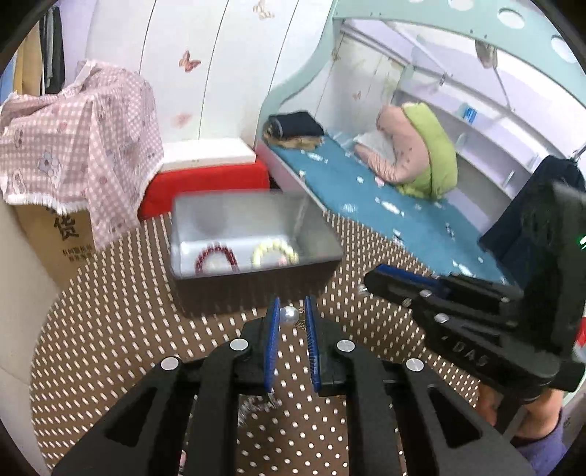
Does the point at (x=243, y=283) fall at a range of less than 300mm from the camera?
yes
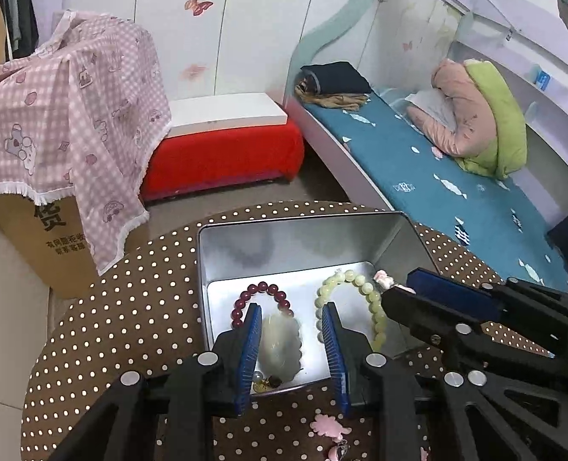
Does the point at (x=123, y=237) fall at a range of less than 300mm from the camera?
no
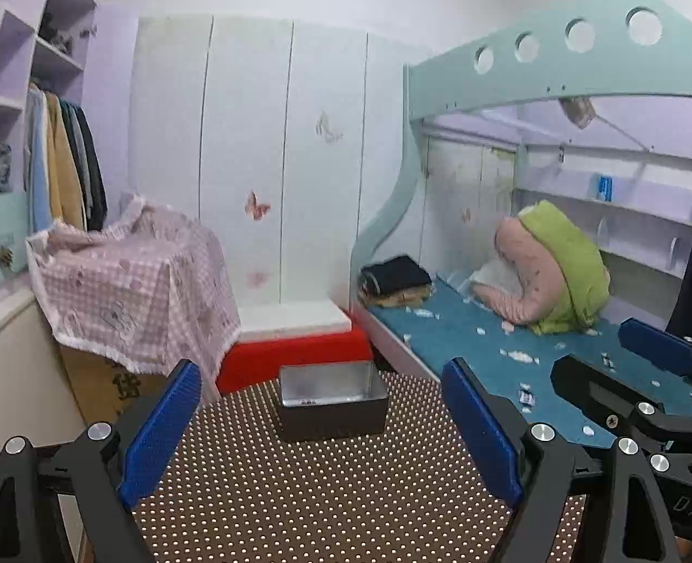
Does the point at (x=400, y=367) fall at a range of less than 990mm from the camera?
no
